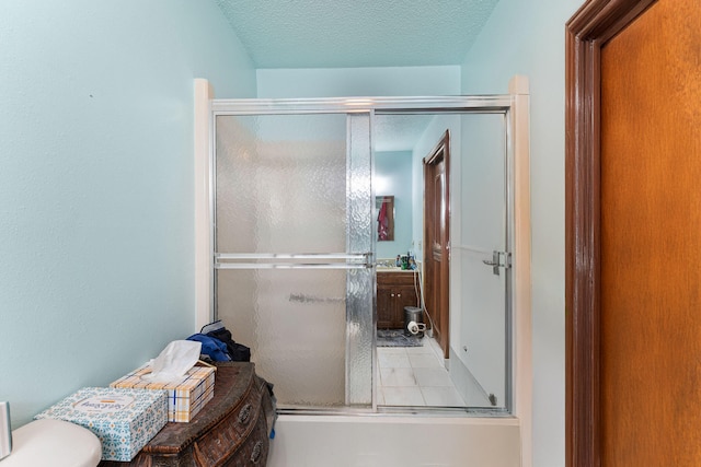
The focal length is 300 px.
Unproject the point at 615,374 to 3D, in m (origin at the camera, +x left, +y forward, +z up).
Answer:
(-0.89, 1.00, -0.47)

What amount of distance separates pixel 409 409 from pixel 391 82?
2.48 metres

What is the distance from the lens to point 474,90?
2176 millimetres

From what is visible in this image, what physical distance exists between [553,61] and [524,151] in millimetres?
392

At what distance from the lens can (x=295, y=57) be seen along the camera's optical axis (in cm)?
241

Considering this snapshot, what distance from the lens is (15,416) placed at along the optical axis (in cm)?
72

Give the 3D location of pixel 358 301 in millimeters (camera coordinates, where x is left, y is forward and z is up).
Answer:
(-46, 1644, -376)

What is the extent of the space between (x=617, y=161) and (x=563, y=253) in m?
0.38

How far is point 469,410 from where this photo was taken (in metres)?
1.57

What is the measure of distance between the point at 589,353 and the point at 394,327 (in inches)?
107

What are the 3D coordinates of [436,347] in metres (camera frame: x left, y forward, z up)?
(-0.88, 3.05, -1.17)

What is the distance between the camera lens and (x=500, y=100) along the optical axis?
1533mm

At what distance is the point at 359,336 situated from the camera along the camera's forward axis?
64.9 inches

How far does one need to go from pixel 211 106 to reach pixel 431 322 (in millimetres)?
2919

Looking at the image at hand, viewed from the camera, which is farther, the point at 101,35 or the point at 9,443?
the point at 101,35

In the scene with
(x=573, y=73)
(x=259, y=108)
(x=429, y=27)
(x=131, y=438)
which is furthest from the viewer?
(x=429, y=27)

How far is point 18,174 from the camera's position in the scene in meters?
0.72

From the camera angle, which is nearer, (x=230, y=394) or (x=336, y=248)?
(x=230, y=394)

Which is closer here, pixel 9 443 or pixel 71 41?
pixel 9 443

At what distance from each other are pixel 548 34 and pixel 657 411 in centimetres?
141

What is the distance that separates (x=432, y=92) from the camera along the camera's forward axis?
8.43 ft

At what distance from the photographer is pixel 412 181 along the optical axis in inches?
166

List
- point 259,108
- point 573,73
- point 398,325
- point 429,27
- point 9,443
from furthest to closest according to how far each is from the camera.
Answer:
point 398,325, point 429,27, point 259,108, point 573,73, point 9,443
